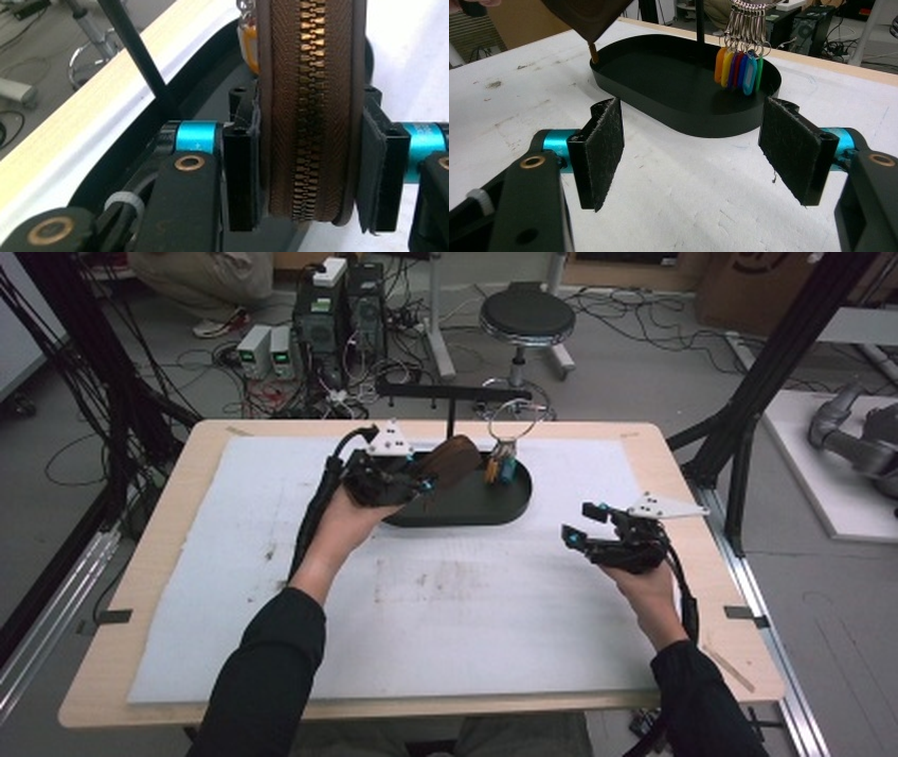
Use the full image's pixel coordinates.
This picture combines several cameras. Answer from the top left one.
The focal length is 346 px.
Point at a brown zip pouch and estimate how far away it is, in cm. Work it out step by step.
Position in the image: (308, 65)
Endpoints: (261, 70), (363, 70)
Size in pixels = 363 - 261 = 102 px
Real size ~ 2.6 cm
Depth = focal length * real size / size in pixels = 346 * 2.6 / 102 = 8.8 cm
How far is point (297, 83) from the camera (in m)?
0.088
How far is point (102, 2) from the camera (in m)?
0.202
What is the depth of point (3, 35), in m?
1.635
